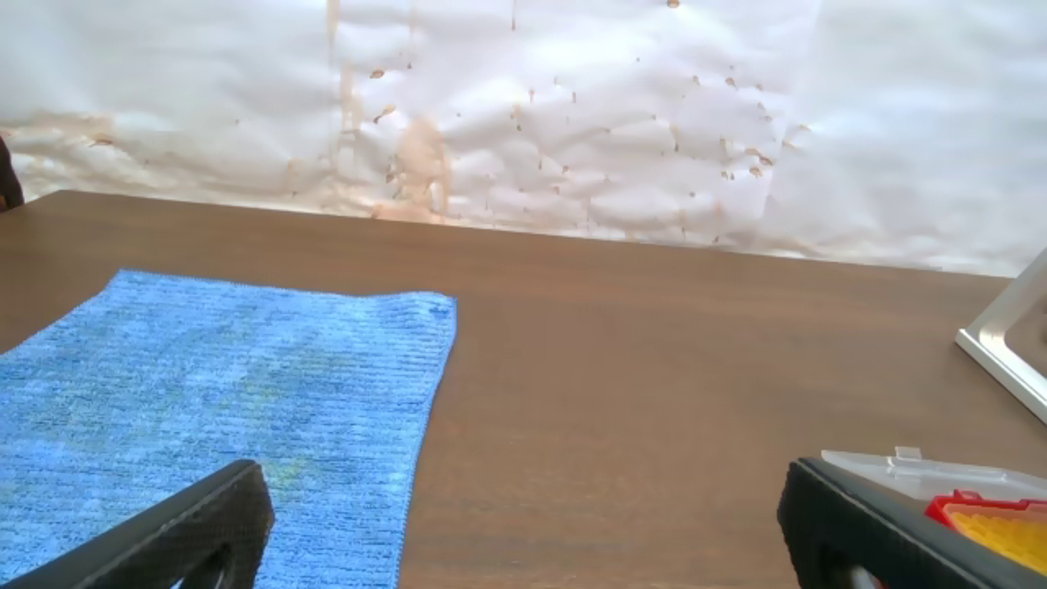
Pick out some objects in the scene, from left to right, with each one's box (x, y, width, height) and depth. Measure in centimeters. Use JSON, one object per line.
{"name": "blue cloth", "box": [0, 272, 456, 315], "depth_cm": 34.7}
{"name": "dark brown object", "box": [0, 193, 1047, 396], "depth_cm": 36.6}
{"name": "silver metal frame", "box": [955, 250, 92, 174], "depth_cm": 46.1}

